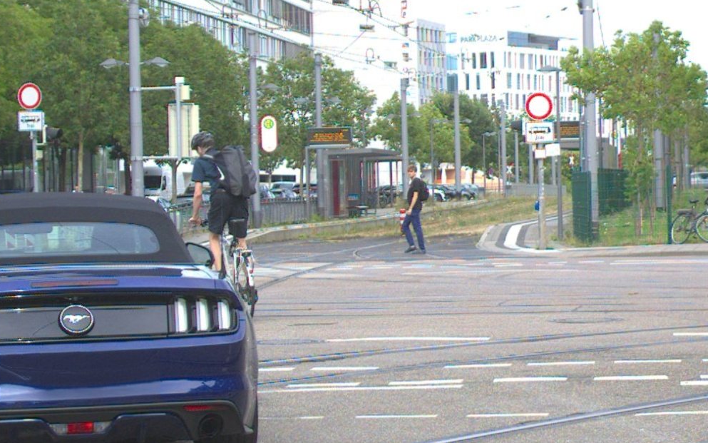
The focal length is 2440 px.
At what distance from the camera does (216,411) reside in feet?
34.7

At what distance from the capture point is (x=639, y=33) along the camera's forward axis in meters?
57.1

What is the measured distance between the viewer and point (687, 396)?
15135 millimetres

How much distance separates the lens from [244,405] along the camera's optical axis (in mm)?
11053

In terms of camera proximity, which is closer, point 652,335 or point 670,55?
point 652,335

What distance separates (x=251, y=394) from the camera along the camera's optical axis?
1097 centimetres

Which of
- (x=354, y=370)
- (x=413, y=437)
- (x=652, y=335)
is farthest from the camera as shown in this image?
(x=652, y=335)

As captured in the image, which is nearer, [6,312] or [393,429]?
[6,312]

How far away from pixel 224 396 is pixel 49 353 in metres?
0.82

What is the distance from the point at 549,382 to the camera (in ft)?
53.3

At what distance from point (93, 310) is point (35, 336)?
0.92 feet

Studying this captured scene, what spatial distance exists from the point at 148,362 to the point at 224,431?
1.64ft

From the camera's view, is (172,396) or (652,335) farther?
(652,335)

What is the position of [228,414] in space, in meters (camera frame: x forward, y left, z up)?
(11.03, 0.57, -0.86)

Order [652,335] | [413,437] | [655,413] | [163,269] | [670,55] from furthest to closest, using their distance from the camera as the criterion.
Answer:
[670,55] → [652,335] → [655,413] → [413,437] → [163,269]

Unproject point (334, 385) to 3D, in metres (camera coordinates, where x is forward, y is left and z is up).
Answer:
(16.53, 0.13, -1.10)

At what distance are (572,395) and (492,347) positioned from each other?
14.4 ft

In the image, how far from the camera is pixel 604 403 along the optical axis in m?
14.8

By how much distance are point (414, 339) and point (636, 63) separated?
120 ft

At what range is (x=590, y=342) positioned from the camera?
20.1 meters

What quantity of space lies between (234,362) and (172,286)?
1.43 feet

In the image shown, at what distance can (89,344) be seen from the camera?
10.8 metres

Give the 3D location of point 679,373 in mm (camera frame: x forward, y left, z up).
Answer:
(16643, -2224, -1032)
